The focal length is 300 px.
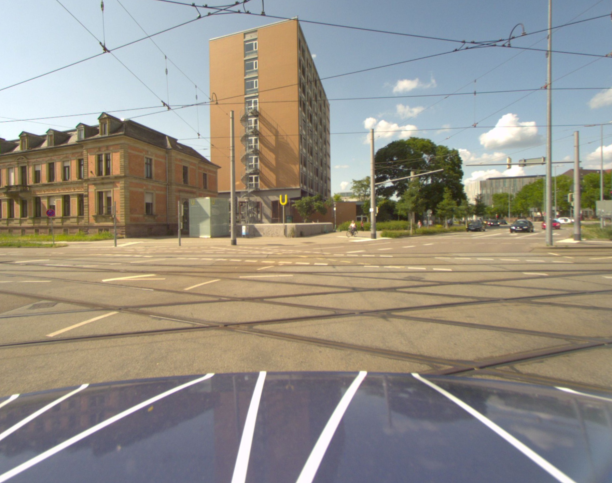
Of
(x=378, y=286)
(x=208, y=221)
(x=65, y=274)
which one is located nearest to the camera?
(x=378, y=286)

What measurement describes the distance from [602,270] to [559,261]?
8.21 feet

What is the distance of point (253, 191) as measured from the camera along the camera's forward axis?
55003 mm

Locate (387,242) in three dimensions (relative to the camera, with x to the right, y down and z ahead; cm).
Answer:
(736, 0, 2948)

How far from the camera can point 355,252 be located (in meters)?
18.5

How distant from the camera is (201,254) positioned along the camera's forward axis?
15.5 meters

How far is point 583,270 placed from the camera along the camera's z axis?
1126cm

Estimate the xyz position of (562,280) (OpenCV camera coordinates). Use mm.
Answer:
(6963, 1043, 9462)

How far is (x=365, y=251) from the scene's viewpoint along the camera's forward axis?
19503mm

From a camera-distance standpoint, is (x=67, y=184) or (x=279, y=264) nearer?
(x=279, y=264)

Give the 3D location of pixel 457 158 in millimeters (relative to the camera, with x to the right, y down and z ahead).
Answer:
(28761, -16362, 61845)

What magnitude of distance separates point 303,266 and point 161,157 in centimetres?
3028

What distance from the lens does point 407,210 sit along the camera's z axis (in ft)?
118

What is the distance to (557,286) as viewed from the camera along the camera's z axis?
8.65 m

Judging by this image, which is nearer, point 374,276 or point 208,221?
point 374,276

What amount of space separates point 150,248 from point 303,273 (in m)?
15.6

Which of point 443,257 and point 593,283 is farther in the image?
point 443,257

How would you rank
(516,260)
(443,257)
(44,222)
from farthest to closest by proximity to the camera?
(44,222)
(443,257)
(516,260)

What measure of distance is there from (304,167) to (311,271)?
48.8 m

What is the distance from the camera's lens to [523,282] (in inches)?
360

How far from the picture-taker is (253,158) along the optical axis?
193 ft

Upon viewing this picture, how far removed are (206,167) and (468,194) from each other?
53.8 m

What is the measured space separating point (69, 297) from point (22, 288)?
87.0 inches
